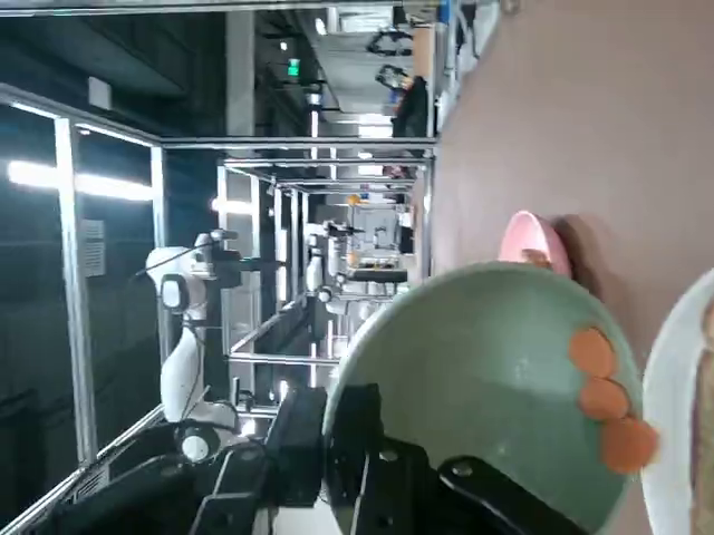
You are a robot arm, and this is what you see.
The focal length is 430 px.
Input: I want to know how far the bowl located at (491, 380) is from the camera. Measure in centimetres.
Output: Its depth is about 17.5 centimetres.
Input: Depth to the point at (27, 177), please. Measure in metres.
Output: 2.487 metres.
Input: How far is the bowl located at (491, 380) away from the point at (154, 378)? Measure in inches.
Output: I'd say 167.1 inches.
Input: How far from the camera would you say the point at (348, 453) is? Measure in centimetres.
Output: Approximately 10.9 centimetres.
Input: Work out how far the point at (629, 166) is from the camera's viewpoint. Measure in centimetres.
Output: The point at (629, 166) sits about 28.2 centimetres away.
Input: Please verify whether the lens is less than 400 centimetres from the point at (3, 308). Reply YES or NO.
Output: YES
